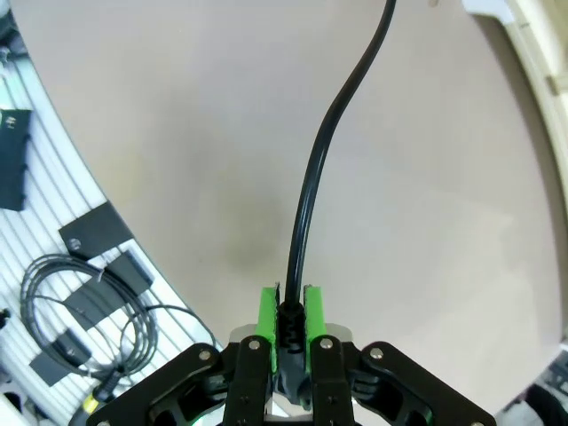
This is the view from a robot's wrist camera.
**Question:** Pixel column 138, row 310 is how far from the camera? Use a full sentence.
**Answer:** Along the camera's viewing axis, pixel column 138, row 310 is 41.7 cm out.

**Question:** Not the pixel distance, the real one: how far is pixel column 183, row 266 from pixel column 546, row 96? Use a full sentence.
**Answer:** The vector from pixel column 183, row 266 to pixel column 546, row 96 has a length of 38.0 cm.

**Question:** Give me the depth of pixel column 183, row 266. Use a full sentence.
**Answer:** The estimated depth of pixel column 183, row 266 from the camera is 26.6 cm.

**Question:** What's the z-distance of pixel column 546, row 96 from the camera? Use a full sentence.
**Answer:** Looking through the camera, pixel column 546, row 96 is about 22.1 cm away.

